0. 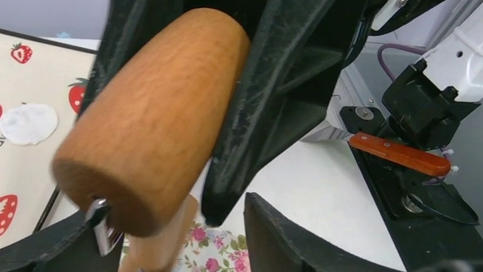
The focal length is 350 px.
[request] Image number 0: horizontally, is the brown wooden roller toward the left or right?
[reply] Left
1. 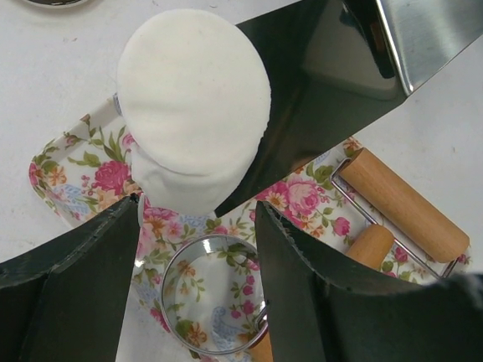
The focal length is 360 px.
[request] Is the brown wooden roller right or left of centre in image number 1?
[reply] Right
